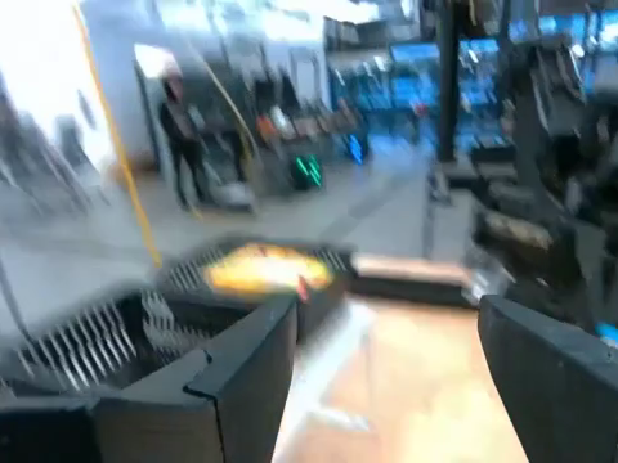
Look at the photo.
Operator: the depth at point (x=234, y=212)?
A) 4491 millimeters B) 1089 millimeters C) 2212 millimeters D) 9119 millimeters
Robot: A)
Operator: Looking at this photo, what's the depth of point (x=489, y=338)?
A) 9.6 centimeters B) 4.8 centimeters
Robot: A)
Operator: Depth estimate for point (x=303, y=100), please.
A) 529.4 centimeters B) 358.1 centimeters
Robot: A)
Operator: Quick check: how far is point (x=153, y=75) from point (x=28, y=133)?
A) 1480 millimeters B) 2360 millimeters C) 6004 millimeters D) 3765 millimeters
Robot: A)
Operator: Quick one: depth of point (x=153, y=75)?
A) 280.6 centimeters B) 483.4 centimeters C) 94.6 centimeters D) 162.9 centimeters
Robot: B)
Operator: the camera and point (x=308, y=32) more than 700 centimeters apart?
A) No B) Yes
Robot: A)
